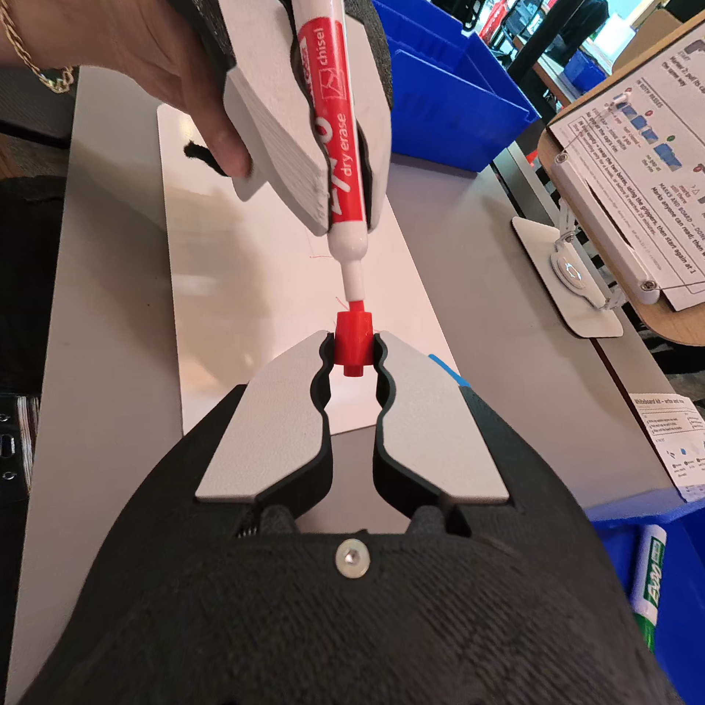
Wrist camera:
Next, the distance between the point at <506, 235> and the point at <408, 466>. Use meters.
0.500 m
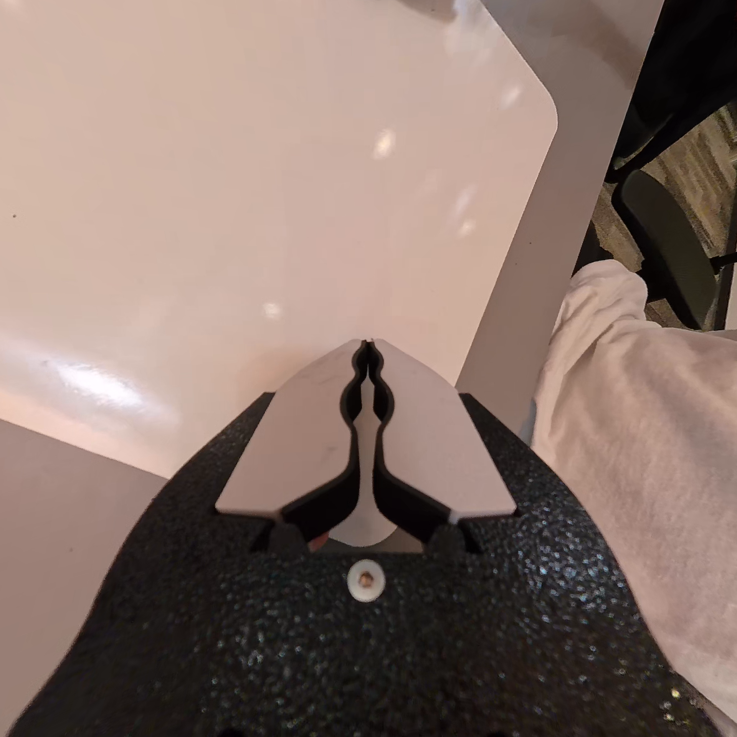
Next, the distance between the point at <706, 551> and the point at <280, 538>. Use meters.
0.280 m
